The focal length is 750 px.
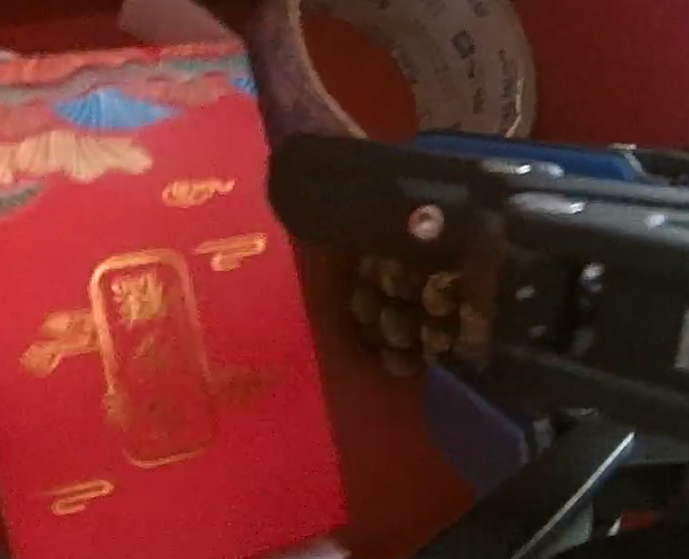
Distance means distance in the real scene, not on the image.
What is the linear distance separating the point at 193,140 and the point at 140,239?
2.9cm

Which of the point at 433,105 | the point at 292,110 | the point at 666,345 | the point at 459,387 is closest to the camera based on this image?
the point at 666,345

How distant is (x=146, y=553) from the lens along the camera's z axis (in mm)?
160

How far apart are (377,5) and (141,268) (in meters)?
0.135

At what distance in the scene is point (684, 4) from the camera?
6.63 inches

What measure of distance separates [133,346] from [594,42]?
5.88 inches

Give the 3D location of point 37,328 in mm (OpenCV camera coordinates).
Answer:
(-67, 12, 155)

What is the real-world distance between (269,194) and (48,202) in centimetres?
6.1

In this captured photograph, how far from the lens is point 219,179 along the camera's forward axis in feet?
0.592

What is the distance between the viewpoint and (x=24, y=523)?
14.8 centimetres

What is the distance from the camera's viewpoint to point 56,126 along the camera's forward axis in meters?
0.163

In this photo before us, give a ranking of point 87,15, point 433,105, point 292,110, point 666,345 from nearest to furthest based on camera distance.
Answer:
1. point 666,345
2. point 292,110
3. point 87,15
4. point 433,105

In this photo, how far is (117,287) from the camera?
16.5 centimetres

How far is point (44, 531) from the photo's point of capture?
15.0 centimetres

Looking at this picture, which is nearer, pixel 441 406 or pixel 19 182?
pixel 441 406

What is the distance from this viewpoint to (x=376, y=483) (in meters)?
0.242

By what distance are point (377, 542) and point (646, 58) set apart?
169 millimetres

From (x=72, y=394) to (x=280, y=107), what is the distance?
9.1 cm

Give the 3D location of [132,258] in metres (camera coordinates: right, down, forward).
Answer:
(-0.049, -0.004, 0.167)

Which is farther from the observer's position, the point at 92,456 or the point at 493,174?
the point at 92,456

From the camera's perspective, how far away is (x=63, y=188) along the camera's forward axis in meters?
0.162

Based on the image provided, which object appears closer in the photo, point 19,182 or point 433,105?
point 19,182

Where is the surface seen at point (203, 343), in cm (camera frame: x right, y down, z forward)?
(-3.3, 1.5, 17.3)
